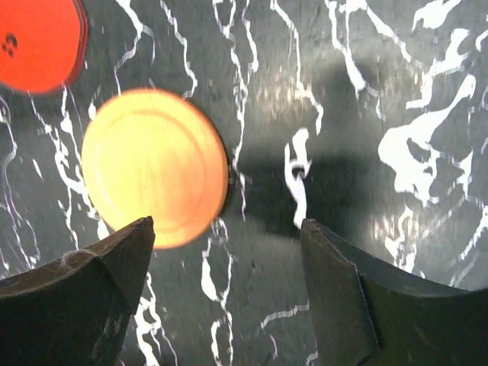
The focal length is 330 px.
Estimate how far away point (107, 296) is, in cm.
9.8
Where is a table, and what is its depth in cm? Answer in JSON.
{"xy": [413, 114], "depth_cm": 15.0}
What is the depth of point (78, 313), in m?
0.081
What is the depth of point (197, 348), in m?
0.216
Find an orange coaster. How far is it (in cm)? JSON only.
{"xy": [154, 168], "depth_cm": 18.5}
